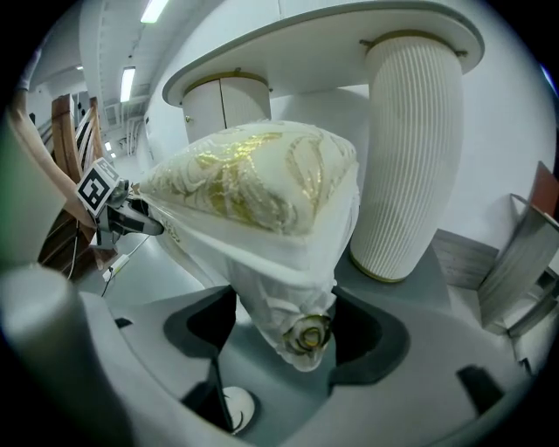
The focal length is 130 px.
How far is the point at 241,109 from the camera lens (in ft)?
1.279

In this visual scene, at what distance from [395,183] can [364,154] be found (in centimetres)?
48.9

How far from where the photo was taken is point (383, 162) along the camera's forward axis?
0.922ft

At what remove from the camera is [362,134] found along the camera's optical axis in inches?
22.34

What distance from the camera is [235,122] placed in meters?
0.408

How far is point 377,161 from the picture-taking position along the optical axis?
11.85 inches

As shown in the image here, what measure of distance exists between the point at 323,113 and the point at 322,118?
0.088 feet

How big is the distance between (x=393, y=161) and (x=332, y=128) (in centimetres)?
53.8

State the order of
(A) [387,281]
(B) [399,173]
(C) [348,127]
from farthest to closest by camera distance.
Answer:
1. (C) [348,127]
2. (A) [387,281]
3. (B) [399,173]

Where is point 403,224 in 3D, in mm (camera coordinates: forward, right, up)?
(289, 342, -6)

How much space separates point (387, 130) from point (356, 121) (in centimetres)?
45.6

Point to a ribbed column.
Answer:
[410,158]

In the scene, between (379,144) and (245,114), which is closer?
(379,144)

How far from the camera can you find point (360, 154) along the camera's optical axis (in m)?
0.636

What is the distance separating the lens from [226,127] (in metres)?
0.403

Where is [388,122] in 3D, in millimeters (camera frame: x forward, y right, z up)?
(227, 268, 252)

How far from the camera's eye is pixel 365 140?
580 millimetres

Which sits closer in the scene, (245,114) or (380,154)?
(380,154)
